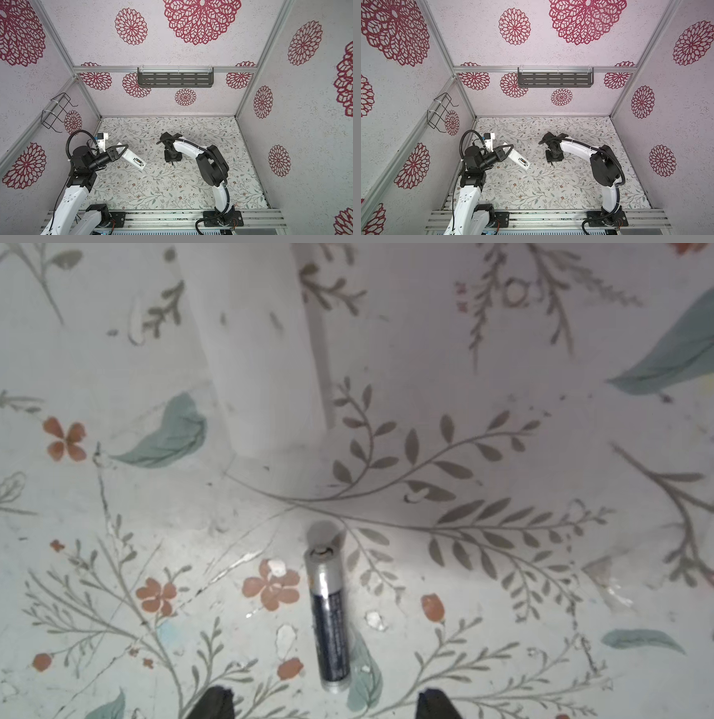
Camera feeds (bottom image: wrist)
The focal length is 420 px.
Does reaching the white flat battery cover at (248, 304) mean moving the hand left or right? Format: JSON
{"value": "left"}
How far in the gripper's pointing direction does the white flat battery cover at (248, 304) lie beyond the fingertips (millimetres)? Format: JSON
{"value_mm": 37}
